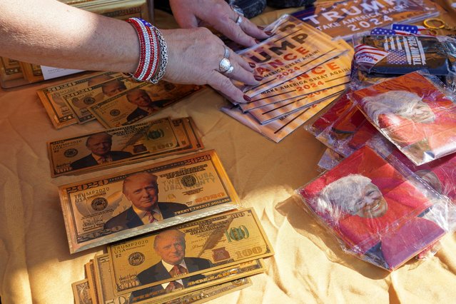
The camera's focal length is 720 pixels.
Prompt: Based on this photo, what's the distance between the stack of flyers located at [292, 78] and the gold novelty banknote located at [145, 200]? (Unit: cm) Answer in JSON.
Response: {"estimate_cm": 23.0}

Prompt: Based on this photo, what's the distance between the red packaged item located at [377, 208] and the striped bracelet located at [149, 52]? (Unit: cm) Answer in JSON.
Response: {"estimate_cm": 25.2}

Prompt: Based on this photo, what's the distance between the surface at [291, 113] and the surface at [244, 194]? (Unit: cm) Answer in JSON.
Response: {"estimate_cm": 12.2}

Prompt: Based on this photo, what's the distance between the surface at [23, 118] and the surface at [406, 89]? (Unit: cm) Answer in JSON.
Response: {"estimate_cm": 38.4}

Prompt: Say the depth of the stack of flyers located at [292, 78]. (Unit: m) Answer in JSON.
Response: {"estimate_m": 0.776}

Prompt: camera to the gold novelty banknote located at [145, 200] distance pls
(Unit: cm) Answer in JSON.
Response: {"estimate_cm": 64.5}

